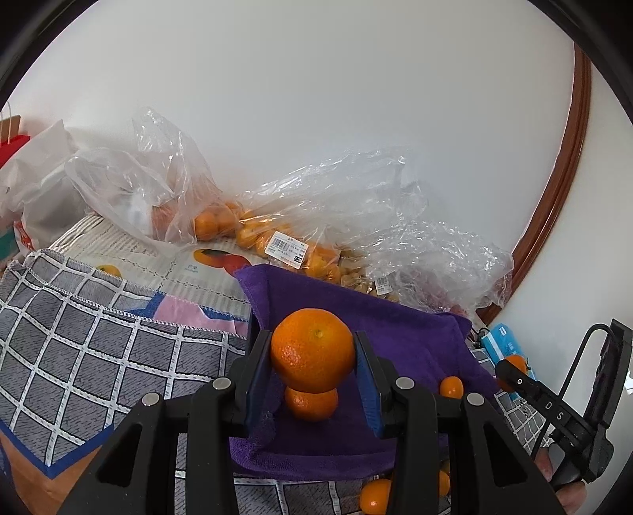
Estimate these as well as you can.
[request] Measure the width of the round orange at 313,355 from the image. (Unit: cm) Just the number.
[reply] 3.7
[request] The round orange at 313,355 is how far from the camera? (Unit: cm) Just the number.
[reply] 9.6
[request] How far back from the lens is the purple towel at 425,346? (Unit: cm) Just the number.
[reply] 32.5
